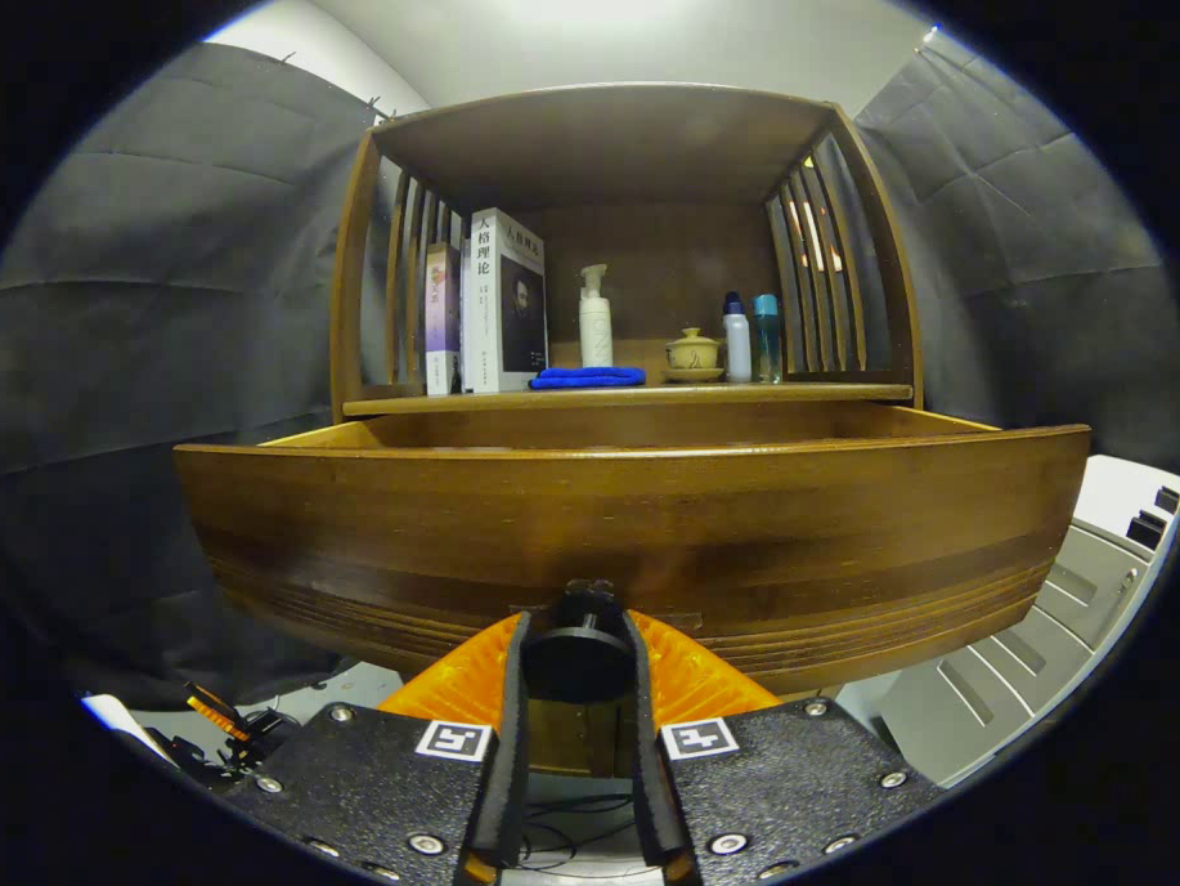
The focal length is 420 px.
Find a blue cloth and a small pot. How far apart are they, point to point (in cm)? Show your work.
Blue cloth: pixel (553, 379), depth ≈ 54.1 cm
Small pot: pixel (691, 353), depth ≈ 53.7 cm
Gap in the image plane ≈ 18.7 cm
Depth gap = 54.1 − 53.7 = 0.4 cm
Distance = √(gap in the image plane² + depth gap²) = √(18.7² + 0.4²) = 18.7 cm
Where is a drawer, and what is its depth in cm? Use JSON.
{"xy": [834, 533], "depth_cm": 12.1}
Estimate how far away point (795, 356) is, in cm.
58.2
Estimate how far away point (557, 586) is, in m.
0.14
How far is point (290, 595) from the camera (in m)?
0.17
